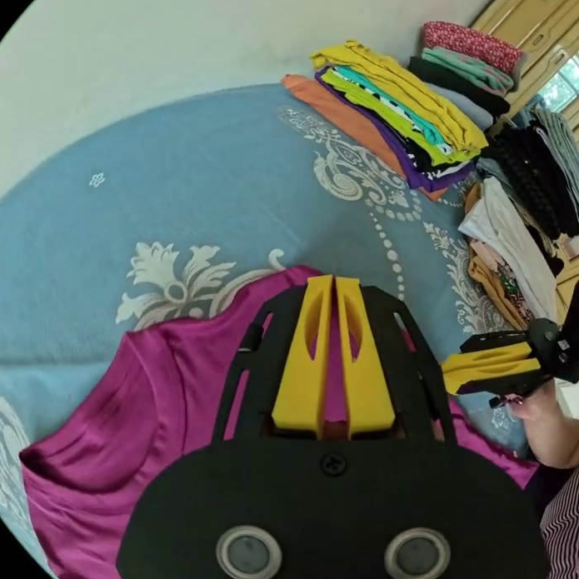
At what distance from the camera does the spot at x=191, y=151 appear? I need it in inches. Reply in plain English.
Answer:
The camera is separated from the spot at x=191, y=151 by 14.0 in.
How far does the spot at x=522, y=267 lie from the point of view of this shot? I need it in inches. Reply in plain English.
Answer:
The spot at x=522, y=267 has a depth from the camera of 14.9 in.
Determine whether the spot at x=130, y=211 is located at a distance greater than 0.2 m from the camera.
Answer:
yep
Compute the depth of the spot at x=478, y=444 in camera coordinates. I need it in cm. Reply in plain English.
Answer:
In camera coordinates, the spot at x=478, y=444 has a depth of 26.8 cm.
